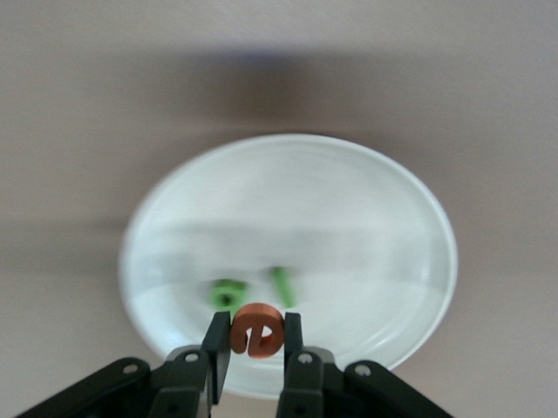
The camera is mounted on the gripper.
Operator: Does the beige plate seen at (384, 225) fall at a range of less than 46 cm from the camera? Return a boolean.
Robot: True
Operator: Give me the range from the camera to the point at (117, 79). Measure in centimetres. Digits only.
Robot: 17.4
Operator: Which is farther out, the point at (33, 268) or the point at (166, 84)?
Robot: point at (33, 268)
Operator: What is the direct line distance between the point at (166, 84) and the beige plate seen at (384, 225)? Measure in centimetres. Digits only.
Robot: 14.9
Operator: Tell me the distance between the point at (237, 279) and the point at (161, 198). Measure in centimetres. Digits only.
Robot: 7.8
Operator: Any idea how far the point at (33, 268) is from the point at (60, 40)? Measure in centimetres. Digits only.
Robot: 15.1
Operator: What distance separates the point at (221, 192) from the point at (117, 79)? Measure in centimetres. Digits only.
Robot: 8.0
